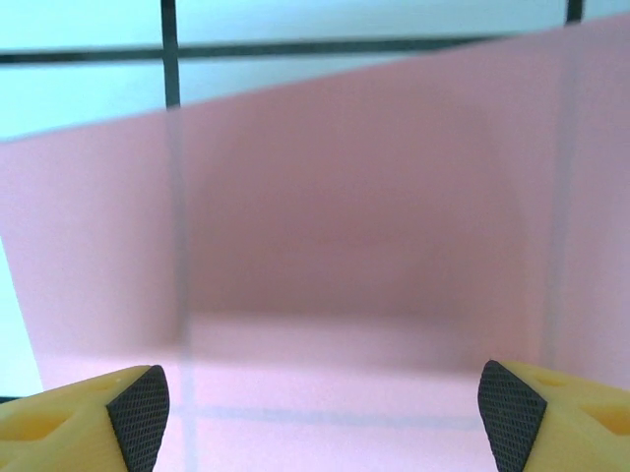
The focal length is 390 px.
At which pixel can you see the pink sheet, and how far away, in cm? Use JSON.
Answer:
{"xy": [374, 197], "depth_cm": 10.1}

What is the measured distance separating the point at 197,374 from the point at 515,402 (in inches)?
3.24

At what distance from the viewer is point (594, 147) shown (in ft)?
0.312

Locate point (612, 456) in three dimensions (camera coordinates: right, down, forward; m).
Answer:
(0.042, 0.031, 0.055)

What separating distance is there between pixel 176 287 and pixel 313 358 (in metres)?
0.043

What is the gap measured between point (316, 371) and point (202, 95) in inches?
3.18

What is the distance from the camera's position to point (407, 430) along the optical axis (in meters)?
0.109

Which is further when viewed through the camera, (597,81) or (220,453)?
(220,453)

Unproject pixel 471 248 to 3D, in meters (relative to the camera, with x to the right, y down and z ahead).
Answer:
(0.041, 0.002, 0.101)

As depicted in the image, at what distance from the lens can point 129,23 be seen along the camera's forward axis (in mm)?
100

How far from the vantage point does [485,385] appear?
0.090 metres

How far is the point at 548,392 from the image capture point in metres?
0.072

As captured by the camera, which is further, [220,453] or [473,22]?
[220,453]

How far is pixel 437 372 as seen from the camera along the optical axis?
0.106 m

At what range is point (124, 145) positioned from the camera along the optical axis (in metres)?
0.105

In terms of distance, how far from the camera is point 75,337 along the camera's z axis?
0.373 ft

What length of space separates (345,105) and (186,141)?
0.043m
